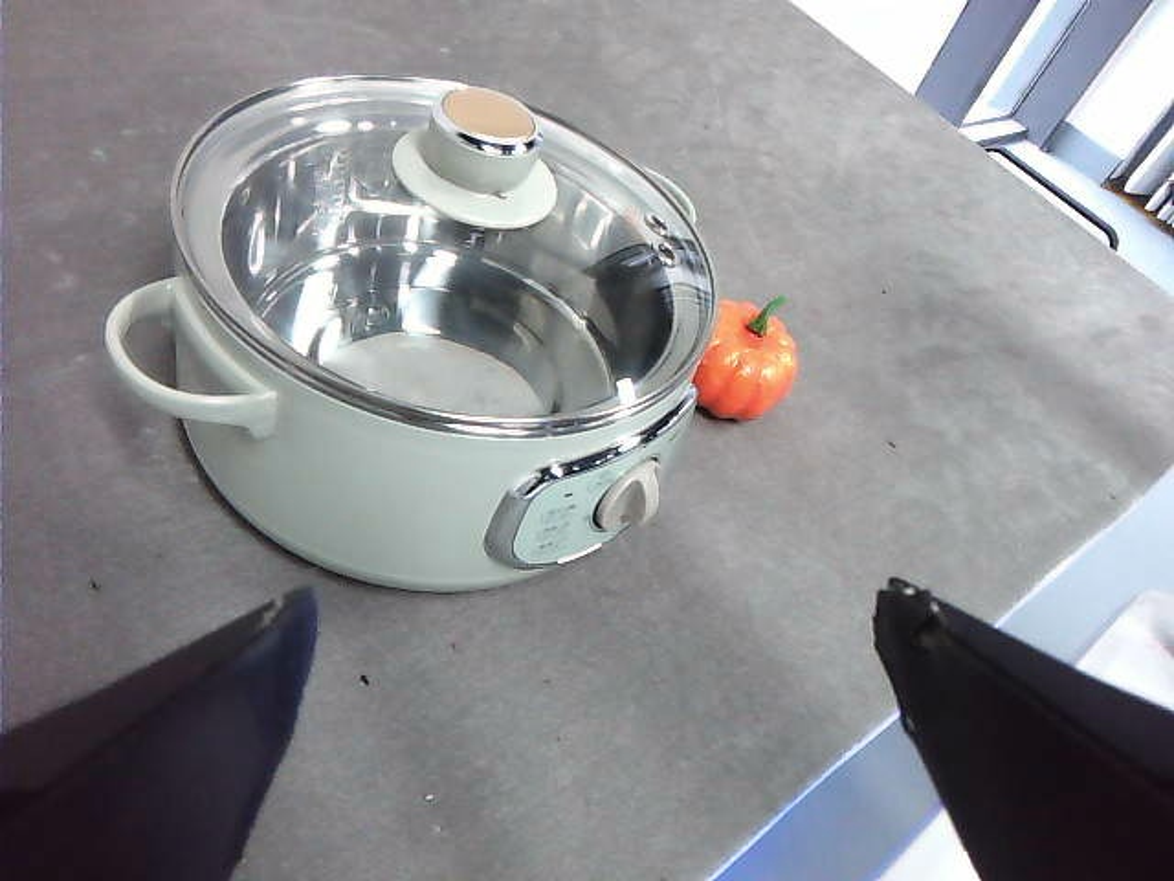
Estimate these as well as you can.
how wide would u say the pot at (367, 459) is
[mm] about 226 mm
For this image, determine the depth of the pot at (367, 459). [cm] about 32.0 cm
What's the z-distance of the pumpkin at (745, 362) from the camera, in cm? about 52.1 cm
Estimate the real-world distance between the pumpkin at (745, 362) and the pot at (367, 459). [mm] about 276 mm
